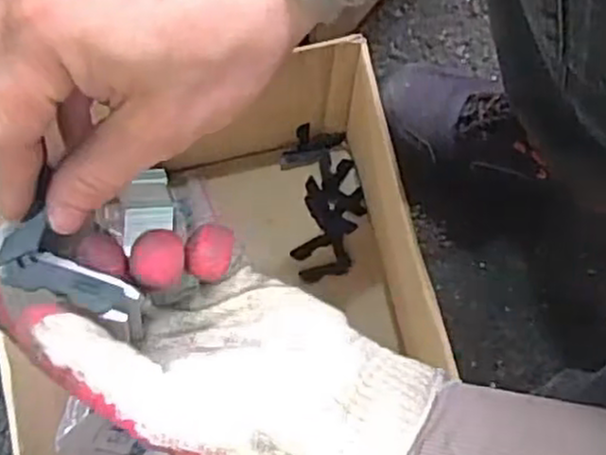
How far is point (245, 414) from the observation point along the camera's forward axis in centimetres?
27.9

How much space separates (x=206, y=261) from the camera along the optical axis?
0.963ft

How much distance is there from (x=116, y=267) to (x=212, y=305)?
4.7cm

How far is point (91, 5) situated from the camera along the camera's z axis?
0.231 m

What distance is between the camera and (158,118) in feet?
0.829

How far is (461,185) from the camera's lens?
0.725m

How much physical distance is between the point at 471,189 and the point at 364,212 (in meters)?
0.113

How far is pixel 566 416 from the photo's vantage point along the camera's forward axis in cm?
29.9

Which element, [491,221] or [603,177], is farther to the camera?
[491,221]

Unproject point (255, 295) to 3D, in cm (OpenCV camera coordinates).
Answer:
(-2.0, 2.9, 31.9)

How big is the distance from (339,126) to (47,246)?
1.504 ft

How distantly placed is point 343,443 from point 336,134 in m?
0.463

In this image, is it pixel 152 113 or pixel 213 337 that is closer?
pixel 152 113

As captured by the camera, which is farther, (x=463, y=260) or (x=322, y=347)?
(x=463, y=260)

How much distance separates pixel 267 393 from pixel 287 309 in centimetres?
4.1

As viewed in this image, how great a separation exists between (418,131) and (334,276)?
151 mm

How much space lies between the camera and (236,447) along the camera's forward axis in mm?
274

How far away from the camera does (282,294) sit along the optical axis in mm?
319

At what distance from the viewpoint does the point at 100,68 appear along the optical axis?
23.6cm

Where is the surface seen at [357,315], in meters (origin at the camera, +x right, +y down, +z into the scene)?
(0.050, 0.080, 0.671)

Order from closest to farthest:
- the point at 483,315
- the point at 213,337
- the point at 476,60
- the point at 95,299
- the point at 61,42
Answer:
the point at 61,42
the point at 95,299
the point at 213,337
the point at 483,315
the point at 476,60

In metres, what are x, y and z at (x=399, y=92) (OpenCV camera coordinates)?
(0.088, -0.123, 0.679)

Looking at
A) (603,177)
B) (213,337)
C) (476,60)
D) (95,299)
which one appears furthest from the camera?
(476,60)
